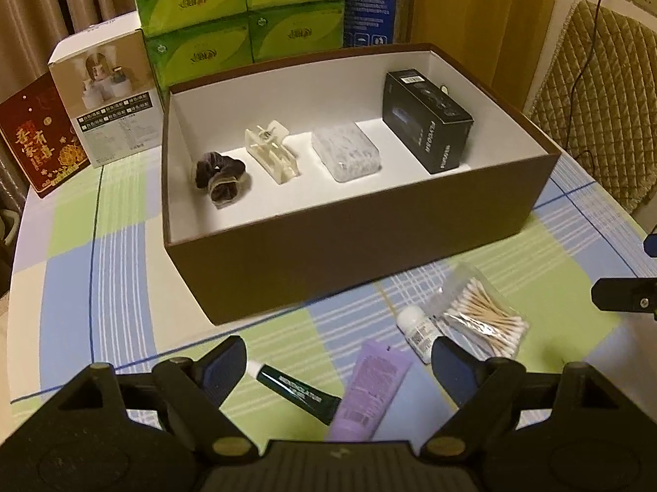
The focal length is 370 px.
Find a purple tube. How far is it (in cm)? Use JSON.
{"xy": [372, 393], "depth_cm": 26.2}
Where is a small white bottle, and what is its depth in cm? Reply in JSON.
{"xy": [418, 334], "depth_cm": 28.8}
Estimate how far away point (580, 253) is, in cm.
36.5
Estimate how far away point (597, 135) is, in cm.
72.9
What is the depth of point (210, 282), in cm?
25.9
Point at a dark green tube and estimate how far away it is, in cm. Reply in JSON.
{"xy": [298, 390], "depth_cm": 27.2}
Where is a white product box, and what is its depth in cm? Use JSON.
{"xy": [107, 94], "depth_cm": 36.8}
